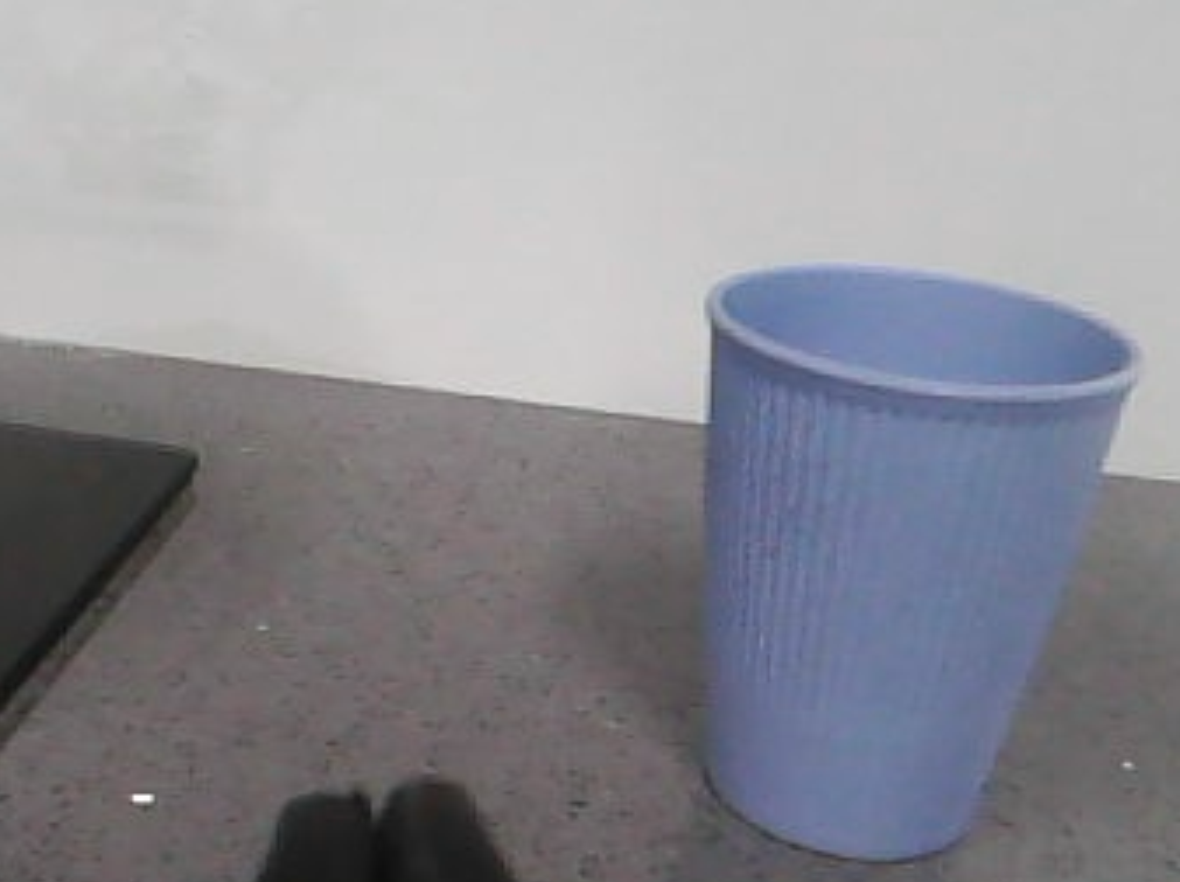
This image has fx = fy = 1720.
A gripper closing on the pale blue ribbed cup at [901, 561] needs an opening of about 0.07 metres.
The estimate for the length of the pale blue ribbed cup at [901, 561] is 0.12 metres.
The pale blue ribbed cup at [901, 561] lies at roughly 0.31 metres from the camera.
